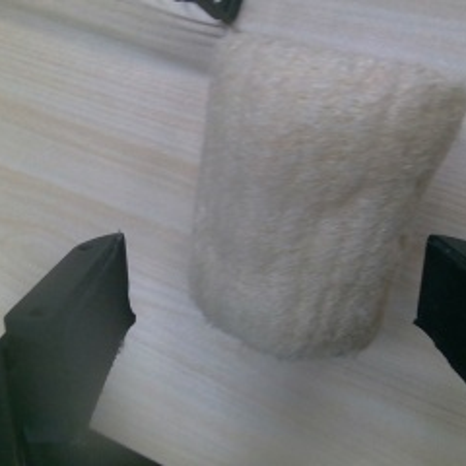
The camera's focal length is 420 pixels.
Please work out how wide the roll is.
2 inches.
Measure the roll for me, longest side.
3 inches.
Could you estimate how far the roll is from the camera?
4 inches.
